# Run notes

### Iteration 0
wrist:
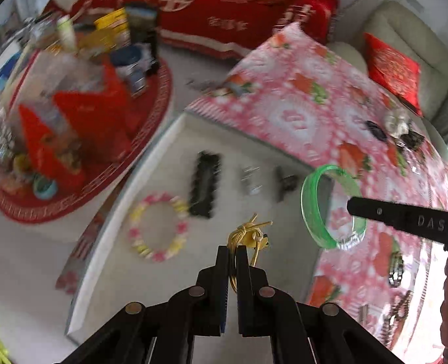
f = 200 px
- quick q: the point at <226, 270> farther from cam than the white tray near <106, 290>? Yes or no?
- no
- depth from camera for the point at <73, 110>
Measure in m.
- 0.290 metres

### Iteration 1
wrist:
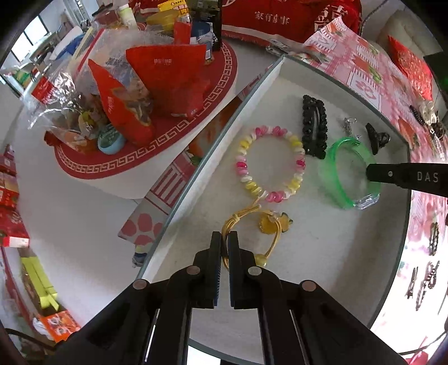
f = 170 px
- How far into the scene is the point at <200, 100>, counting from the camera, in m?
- 0.361 metres

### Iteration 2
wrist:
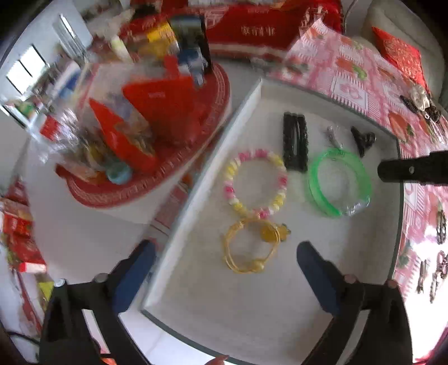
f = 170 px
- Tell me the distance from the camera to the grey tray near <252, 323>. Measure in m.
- 0.126 metres

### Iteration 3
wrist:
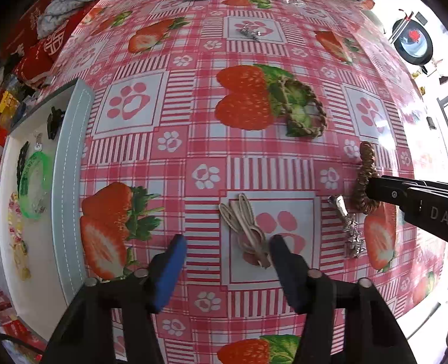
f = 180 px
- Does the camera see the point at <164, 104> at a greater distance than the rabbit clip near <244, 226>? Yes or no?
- yes
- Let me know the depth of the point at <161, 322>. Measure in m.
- 0.108 metres
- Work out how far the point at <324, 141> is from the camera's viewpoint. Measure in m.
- 0.133 metres
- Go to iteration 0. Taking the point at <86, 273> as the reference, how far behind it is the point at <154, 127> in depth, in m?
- 0.343 metres
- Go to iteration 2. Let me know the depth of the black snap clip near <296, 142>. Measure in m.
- 0.171 metres

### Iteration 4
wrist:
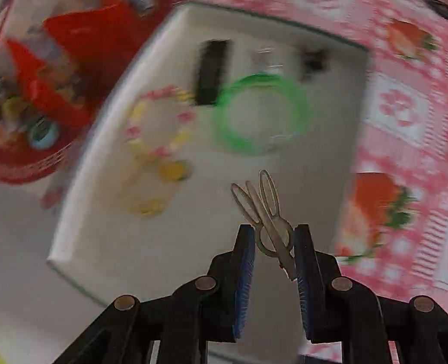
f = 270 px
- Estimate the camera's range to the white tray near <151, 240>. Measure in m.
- 0.210 metres
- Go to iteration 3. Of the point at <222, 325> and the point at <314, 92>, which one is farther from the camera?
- the point at <314, 92>
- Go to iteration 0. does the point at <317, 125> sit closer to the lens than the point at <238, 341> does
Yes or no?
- no

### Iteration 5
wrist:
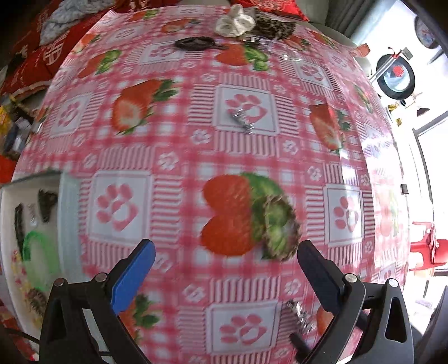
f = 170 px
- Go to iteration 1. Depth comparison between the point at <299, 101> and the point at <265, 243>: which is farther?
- the point at <299, 101>
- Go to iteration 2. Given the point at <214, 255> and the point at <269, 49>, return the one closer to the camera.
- the point at <214, 255>
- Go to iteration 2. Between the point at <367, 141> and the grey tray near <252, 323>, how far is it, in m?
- 0.243 metres
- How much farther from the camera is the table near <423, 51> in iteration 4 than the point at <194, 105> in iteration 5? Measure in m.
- 0.064 metres
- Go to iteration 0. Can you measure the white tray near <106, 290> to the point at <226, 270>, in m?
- 0.162 metres
